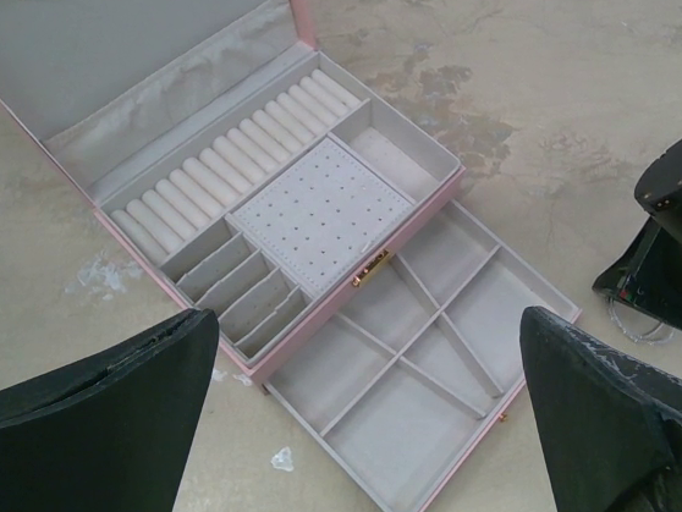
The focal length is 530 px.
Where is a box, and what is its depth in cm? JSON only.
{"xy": [269, 186], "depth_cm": 40.5}
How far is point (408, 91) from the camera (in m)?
0.555
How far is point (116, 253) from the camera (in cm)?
44.7
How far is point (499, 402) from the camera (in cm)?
41.3
